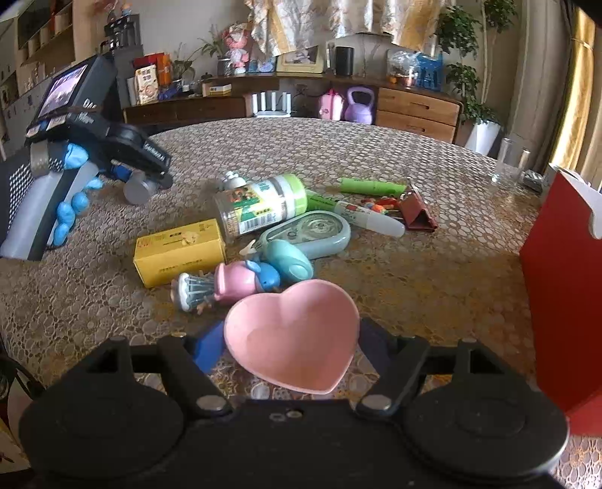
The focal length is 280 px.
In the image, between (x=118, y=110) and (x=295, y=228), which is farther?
(x=118, y=110)

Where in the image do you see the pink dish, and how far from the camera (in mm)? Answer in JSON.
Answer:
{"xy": [291, 348], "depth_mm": 135}

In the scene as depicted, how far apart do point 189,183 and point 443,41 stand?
173.8 cm

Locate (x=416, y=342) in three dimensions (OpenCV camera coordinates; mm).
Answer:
(41, 29, 87)

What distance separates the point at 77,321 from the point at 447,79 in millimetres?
2003

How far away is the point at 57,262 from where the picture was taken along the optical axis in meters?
0.220

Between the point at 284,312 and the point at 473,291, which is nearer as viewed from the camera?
the point at 284,312

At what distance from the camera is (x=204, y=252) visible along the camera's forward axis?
198 mm

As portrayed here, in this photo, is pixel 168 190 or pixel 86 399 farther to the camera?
pixel 168 190

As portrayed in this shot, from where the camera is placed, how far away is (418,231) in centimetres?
26.2

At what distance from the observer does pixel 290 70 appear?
159.9 centimetres

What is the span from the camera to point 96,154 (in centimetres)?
19.4

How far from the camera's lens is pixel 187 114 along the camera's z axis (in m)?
1.717

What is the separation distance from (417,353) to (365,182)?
0.253 m

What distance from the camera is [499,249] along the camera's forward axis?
24.5cm

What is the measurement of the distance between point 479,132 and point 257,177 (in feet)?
5.247

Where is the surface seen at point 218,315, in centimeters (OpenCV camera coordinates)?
(-5.2, 3.9, 18.0)

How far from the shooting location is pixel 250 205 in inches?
8.86
